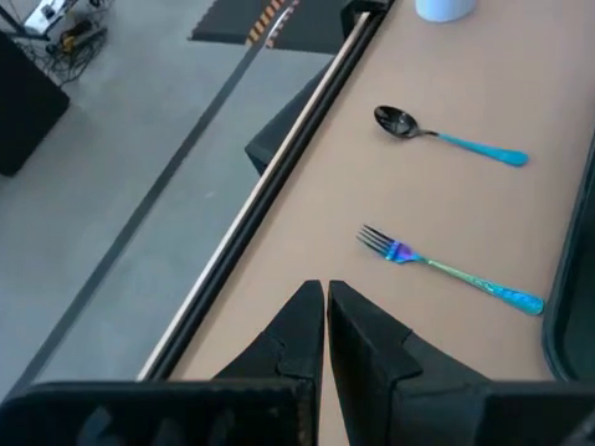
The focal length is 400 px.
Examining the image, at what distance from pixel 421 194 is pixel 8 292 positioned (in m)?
2.133

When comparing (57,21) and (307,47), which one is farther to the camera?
(57,21)

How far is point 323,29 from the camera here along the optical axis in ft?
6.997

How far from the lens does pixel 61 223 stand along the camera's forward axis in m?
2.043

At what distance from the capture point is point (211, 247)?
65.44 inches

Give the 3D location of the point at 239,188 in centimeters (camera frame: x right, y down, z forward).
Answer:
(-26.0, -15.4, 178.2)

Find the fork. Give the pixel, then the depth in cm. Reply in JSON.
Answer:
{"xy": [452, 270], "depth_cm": 45.6}

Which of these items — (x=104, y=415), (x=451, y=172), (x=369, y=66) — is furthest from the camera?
(x=369, y=66)

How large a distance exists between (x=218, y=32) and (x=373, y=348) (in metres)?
2.692

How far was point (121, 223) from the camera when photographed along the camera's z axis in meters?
1.910

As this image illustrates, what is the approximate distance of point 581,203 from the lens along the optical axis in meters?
0.442

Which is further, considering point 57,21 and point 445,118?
point 57,21

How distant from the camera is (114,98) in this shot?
8.063ft

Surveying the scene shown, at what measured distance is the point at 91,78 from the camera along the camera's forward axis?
2660 mm

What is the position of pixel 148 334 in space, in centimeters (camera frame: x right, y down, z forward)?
(-58.3, 43.7, 154.7)

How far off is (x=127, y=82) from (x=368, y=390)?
282.0cm

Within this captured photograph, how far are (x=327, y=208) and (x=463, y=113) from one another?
0.229 metres

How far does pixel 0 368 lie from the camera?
169.2cm
